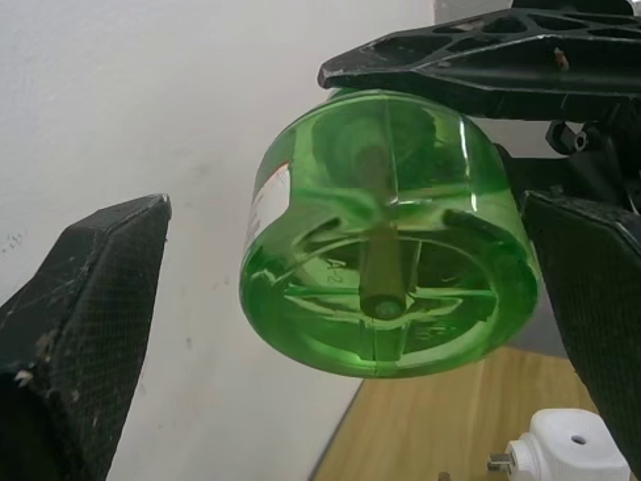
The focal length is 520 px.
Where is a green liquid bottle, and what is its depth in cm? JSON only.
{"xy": [389, 266], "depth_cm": 9.2}
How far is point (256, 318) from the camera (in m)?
0.103
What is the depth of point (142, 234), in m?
0.085
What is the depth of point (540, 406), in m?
0.460
